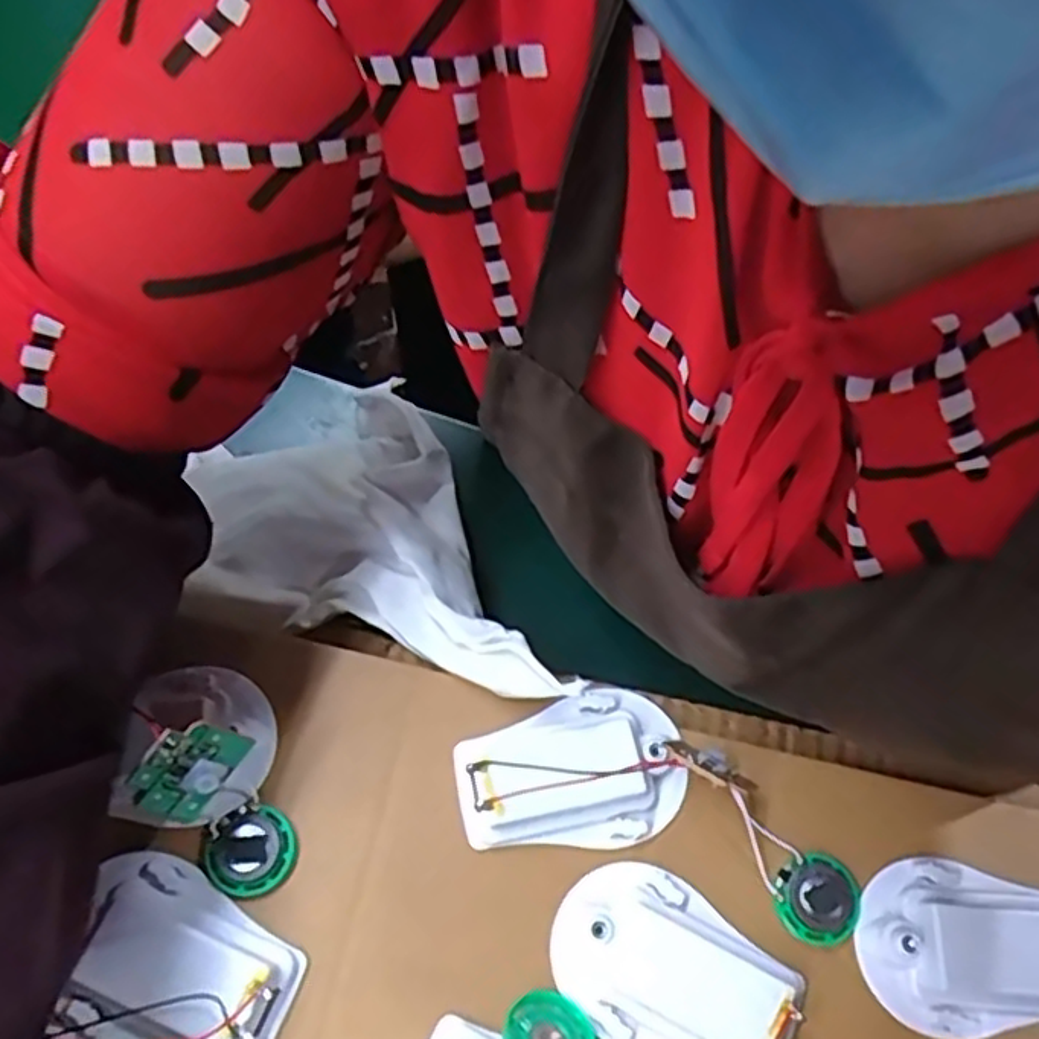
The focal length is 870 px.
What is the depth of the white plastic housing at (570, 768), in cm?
30.2
